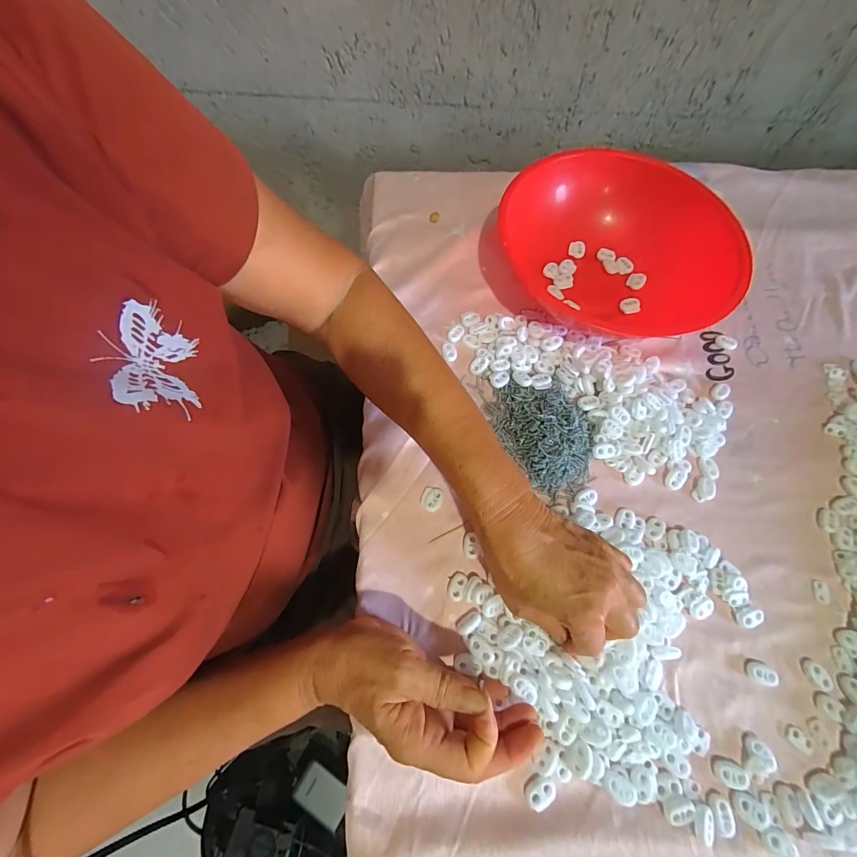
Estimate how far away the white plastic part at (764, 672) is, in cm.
30.8
